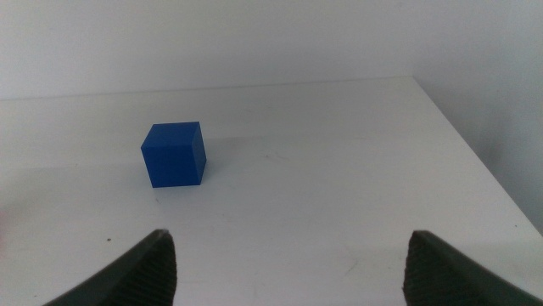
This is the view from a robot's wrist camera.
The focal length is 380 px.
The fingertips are 0.150 m off the table.
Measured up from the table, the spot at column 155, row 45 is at 0.068 m.
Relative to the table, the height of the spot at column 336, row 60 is 0.032 m.
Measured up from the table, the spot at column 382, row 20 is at 0.093 m.
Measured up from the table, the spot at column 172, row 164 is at 0.027 m.
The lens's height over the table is 0.240 m.
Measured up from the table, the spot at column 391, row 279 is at 0.000 m.
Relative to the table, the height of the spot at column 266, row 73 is 0.016 m.
